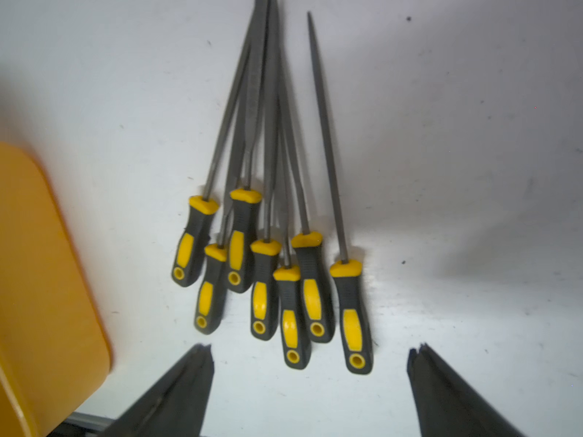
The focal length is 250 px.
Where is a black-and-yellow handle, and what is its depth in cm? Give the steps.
Location: (187, 264)
Edge pixels: (181, 285), (204, 200)
Size in the image = √((204 − 181)² + (285 − 200)²) = 88 px
True size ≈ 6.0 cm
Depth = focal length × true size ÷ size in the image = 250 × 6.0 ÷ 88 = 17.0 cm
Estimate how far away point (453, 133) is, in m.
0.111
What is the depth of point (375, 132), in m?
0.121
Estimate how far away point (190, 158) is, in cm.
16.0
